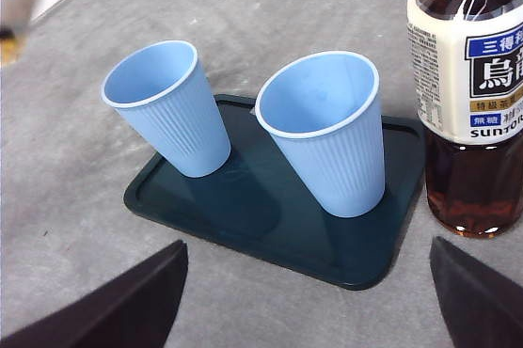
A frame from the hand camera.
Which direction, right or left, would the bottle at [477, 13] travel in this view if relocated farther from the gripper on the same side? Return JSON.
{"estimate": "right"}

Relative to the bottle at [477, 13], which way, left or right in the camera view, is the gripper's sideways misalignment? Return JSON.
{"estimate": "left"}

